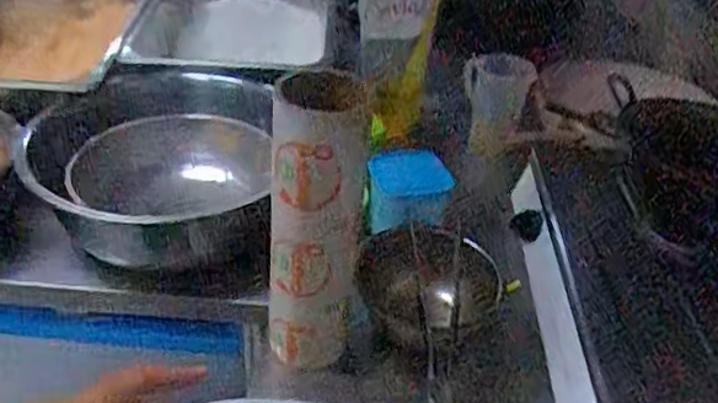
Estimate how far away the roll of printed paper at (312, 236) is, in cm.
72.7
